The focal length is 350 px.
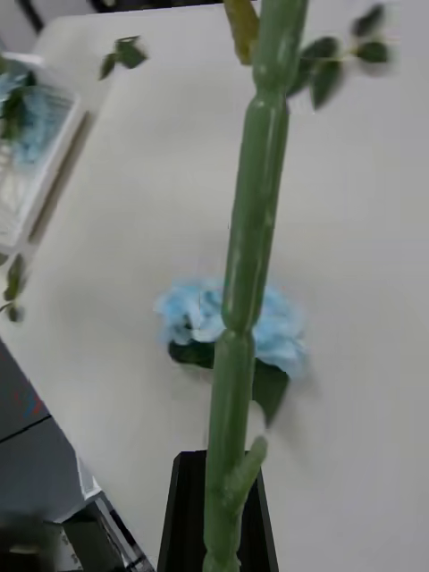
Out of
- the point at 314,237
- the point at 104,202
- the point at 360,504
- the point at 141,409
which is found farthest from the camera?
the point at 104,202

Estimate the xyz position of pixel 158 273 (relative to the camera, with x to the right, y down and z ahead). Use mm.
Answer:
(-75, -19, 513)

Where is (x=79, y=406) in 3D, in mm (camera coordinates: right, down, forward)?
(-207, 190, 557)

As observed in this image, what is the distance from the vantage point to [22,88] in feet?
2.253

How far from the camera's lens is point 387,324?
1.077ft

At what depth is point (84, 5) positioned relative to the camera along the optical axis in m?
2.093

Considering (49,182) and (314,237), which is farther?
(49,182)

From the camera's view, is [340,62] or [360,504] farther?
[340,62]

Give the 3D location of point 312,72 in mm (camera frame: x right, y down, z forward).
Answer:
(123, -259, 420)

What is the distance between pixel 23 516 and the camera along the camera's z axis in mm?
1839

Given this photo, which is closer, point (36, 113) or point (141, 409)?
point (141, 409)

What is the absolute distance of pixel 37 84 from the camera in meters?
0.718

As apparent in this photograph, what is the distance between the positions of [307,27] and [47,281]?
0.593 metres

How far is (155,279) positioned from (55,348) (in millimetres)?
255

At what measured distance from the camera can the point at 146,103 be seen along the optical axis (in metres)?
0.611

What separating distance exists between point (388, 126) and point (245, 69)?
9.24 inches

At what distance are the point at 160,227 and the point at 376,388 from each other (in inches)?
14.12

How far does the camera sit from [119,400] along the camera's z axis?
509 mm

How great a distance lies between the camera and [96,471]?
20.05 inches

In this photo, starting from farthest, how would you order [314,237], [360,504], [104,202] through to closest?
[104,202]
[314,237]
[360,504]

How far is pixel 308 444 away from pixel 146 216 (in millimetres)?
391

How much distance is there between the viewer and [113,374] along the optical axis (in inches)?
20.70

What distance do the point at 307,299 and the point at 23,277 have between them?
61.5cm
